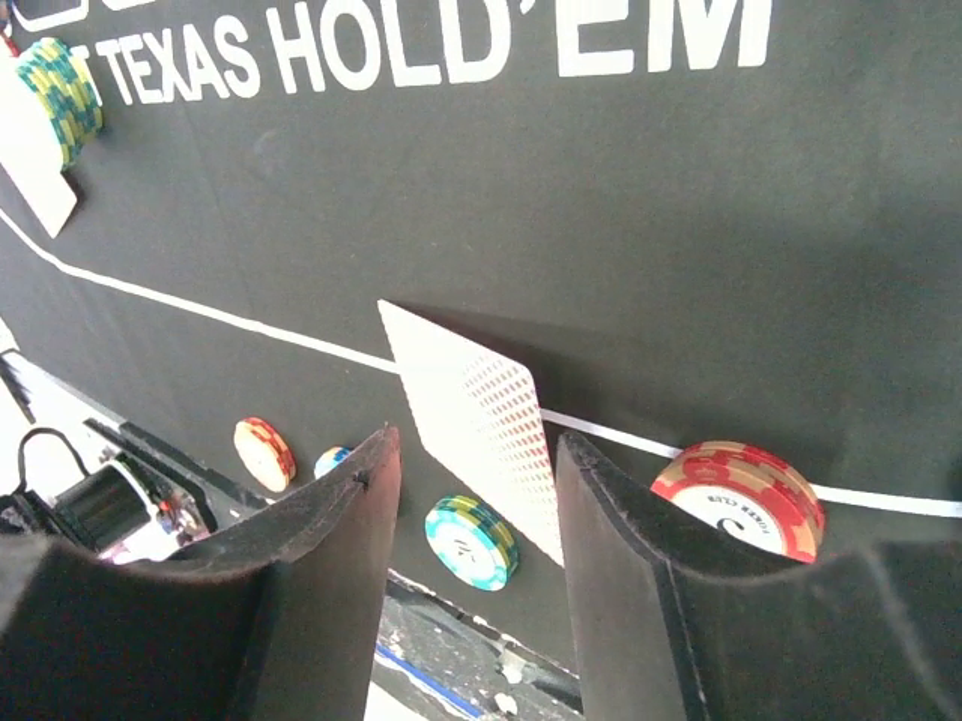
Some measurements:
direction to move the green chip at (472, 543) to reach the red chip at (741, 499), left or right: right
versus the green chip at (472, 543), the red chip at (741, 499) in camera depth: closer
